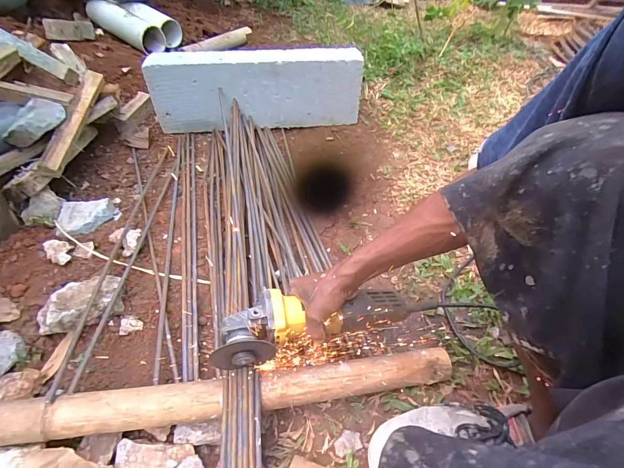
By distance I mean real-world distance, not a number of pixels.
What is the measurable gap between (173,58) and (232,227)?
1.869 feet

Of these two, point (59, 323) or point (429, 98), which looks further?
point (429, 98)

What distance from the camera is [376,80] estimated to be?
1.21 meters

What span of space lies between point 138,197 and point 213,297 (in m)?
0.36

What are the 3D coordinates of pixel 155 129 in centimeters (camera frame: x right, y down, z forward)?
(-45.9, -30.6, 98.4)

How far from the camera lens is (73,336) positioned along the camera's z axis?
1.793 ft

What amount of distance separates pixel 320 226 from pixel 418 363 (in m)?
0.36

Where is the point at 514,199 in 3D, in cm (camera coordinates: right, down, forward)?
(13.8, -2.4, 22.9)

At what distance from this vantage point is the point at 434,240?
41.0 cm

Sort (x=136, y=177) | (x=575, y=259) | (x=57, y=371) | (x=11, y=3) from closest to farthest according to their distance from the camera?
1. (x=575, y=259)
2. (x=57, y=371)
3. (x=136, y=177)
4. (x=11, y=3)

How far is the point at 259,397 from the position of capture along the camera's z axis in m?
0.43

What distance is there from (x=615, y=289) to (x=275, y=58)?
0.89m

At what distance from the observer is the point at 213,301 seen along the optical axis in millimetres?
594

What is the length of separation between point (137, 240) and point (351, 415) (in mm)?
503

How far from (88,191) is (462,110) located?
1099 mm

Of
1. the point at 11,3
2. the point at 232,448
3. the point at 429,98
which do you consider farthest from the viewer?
the point at 11,3

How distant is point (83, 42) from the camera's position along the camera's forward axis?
1116mm

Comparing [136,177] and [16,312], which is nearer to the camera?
[16,312]

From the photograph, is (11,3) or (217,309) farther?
(11,3)

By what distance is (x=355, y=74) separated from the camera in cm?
92.8

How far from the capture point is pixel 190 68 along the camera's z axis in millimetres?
882

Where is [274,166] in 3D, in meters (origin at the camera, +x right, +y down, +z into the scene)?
(-0.097, -0.176, 0.872)

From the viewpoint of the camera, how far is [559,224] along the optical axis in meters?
0.21
